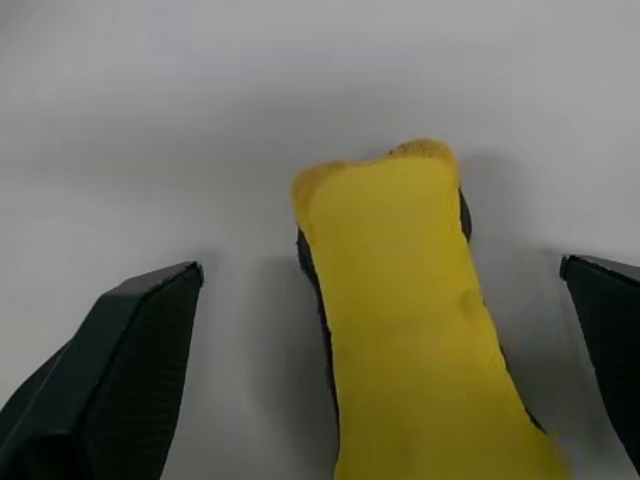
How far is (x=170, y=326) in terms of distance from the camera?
3.41 inches

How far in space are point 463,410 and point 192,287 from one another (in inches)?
1.93

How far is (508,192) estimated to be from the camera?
12.0 cm

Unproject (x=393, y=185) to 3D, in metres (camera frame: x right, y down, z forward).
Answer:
(0.014, -0.010, 0.102)

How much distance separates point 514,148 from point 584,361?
4.9cm

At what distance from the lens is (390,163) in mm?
104

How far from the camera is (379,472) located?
82mm

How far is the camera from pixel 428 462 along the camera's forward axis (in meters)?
0.081

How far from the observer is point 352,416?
0.087m

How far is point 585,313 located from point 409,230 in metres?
0.032

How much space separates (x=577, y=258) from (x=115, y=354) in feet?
0.247

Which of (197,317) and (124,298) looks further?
(197,317)

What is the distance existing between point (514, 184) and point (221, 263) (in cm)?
6.6

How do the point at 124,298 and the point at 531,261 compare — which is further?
the point at 531,261

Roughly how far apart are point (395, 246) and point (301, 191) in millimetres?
21

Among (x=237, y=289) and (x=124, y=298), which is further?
(x=237, y=289)

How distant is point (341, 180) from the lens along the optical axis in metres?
0.104

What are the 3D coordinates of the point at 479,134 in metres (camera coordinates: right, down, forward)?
(0.037, -0.024, 0.127)

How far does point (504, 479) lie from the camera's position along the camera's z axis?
0.265 feet

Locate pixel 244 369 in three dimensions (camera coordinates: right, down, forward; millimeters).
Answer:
(-15, 25, 108)

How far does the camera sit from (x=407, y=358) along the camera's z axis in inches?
3.52
